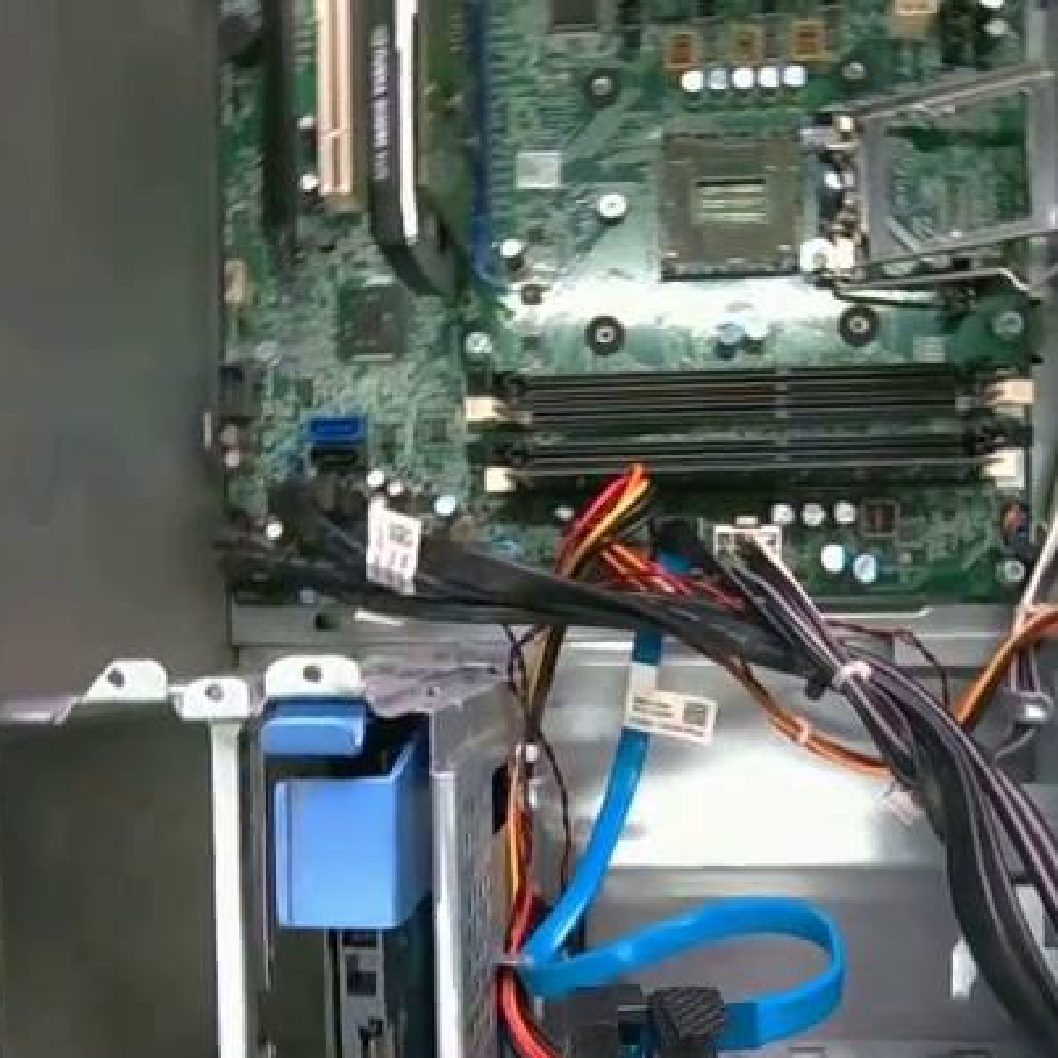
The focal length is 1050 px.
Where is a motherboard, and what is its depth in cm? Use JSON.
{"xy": [719, 240], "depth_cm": 31.0}
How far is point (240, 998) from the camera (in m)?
0.187
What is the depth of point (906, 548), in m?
0.307
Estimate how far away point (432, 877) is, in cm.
19.1
